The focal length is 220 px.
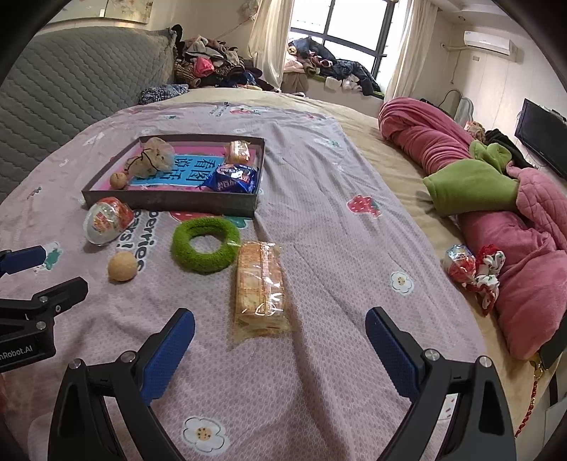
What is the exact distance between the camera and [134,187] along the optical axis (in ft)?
0.987

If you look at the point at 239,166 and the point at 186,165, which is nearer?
the point at 239,166

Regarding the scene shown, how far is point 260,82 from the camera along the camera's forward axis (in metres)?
1.693

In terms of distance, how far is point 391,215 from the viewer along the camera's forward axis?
0.346m

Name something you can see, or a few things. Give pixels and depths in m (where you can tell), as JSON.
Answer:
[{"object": "fuzzy green ring", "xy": [206, 245]}, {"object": "wrapped cracker pack", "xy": [260, 287], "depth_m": 0.178}]

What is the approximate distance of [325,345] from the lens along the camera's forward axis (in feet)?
0.568

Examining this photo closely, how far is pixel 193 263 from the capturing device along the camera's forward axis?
0.196 m

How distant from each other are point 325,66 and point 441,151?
2491 mm

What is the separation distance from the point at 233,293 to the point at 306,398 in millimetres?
113

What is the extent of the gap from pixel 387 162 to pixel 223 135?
47.1cm

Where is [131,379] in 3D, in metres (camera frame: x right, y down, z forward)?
(-0.051, 0.045, 0.051)

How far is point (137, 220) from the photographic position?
0.841 feet

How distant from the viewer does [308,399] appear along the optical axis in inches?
5.49

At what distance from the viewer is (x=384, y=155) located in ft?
2.006

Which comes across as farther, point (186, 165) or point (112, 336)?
point (186, 165)

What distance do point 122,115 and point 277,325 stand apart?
934mm

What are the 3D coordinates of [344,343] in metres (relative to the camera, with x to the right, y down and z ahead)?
(0.057, 0.085, 0.176)

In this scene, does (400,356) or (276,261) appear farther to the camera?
(276,261)
